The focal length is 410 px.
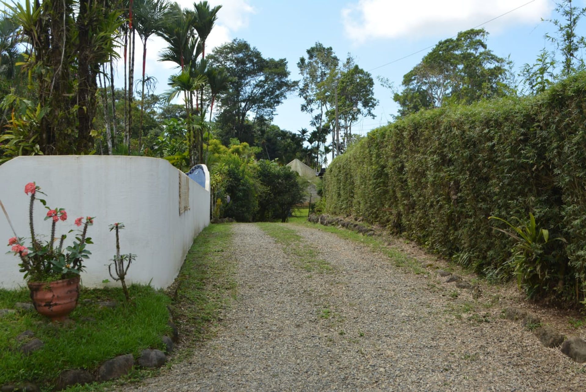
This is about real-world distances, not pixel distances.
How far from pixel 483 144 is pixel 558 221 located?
145cm

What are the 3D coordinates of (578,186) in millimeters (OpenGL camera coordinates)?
(2703, 88, -3926)

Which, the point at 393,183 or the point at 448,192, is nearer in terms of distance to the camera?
the point at 448,192

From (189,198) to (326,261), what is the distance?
330 cm

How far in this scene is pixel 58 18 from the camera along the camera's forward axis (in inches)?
197

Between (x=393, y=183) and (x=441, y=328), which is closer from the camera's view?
(x=441, y=328)

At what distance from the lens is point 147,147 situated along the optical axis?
1277cm

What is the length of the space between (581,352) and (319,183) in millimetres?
25678

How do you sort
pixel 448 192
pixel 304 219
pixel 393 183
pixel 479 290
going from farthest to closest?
pixel 304 219
pixel 393 183
pixel 448 192
pixel 479 290

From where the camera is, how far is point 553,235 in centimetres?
433

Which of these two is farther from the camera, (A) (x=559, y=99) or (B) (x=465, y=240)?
(B) (x=465, y=240)

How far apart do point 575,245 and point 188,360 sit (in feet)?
12.3

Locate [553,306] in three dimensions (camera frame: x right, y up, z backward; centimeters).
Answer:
(273, -115, -434)

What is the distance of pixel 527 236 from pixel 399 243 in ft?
13.3

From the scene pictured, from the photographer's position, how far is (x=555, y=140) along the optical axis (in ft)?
13.6

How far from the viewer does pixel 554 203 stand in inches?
173

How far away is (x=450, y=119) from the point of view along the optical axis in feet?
20.6

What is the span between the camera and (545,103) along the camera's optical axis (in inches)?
169

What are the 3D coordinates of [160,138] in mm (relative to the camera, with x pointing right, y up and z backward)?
(-5200, 2273, -16297)

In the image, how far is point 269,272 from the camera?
657 cm

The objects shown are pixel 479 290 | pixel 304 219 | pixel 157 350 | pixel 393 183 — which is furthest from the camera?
pixel 304 219

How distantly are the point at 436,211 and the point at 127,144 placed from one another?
6755 mm

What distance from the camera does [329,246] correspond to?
8969mm
